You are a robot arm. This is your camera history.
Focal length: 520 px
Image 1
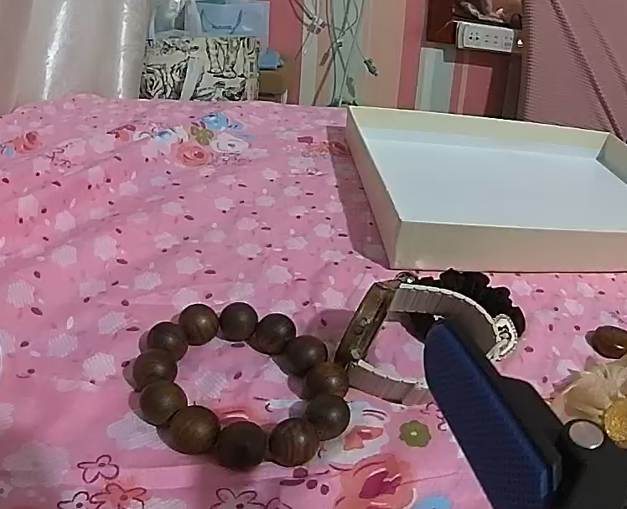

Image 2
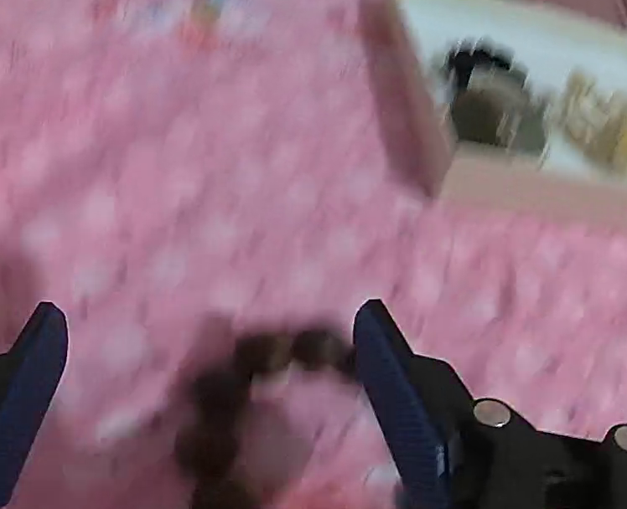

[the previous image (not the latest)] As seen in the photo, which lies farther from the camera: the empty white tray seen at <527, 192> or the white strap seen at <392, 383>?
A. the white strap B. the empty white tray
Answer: B. the empty white tray
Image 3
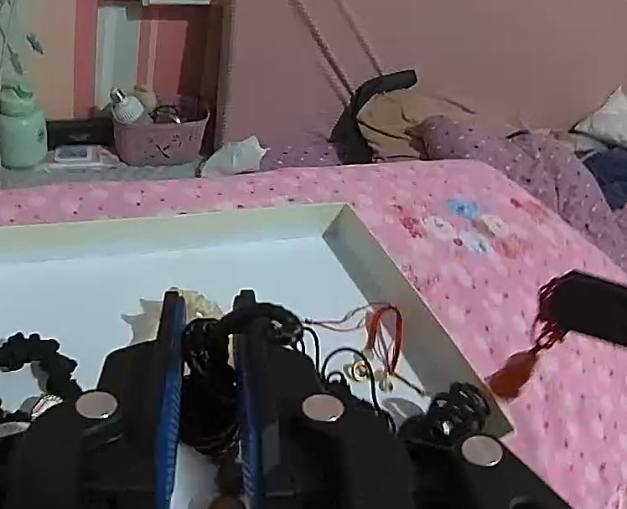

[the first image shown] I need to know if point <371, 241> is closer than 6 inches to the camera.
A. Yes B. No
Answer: B. No
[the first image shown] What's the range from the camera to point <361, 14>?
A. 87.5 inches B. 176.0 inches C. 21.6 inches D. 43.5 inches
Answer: D. 43.5 inches
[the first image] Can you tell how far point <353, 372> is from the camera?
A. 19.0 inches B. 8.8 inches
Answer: B. 8.8 inches
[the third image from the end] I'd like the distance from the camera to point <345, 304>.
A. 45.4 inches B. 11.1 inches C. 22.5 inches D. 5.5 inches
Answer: B. 11.1 inches
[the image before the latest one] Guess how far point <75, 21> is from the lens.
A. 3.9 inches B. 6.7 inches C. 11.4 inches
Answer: C. 11.4 inches
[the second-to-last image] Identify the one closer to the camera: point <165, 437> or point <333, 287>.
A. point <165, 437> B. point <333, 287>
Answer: A. point <165, 437>
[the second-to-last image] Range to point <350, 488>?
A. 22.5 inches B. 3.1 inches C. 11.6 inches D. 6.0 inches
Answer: D. 6.0 inches
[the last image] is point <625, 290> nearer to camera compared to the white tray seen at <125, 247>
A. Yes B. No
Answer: A. Yes
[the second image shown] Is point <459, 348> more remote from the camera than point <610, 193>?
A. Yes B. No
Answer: B. No
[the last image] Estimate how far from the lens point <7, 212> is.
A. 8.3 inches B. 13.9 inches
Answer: B. 13.9 inches
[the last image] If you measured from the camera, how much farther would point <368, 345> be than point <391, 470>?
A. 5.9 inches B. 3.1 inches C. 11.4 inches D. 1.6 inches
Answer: C. 11.4 inches
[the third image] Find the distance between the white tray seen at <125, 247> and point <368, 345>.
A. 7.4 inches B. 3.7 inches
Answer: A. 7.4 inches
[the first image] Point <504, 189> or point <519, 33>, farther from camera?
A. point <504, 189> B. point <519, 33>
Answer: B. point <519, 33>
